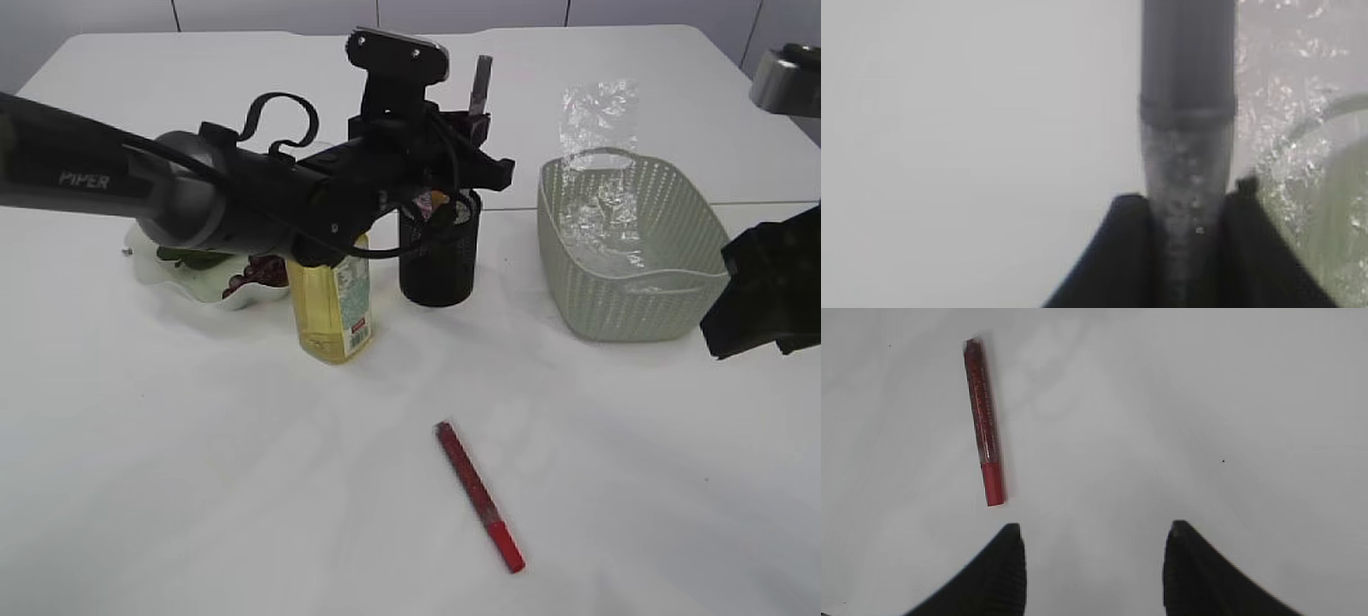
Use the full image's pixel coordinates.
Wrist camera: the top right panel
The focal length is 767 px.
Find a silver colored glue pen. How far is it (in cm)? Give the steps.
Location: (1187, 93)
Edge pixels: (1143, 163), (1230, 164)
Size in pixels = √((1230 − 1143)² + (164 − 163)²) = 87 px
True size ≈ 1.2 cm
Distance from the camera = focal length × true size / size in pixels = 767 × 1.2 / 87 = 10.6 cm
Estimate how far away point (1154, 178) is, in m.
0.105
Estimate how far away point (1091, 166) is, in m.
0.436
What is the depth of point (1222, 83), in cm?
10.1
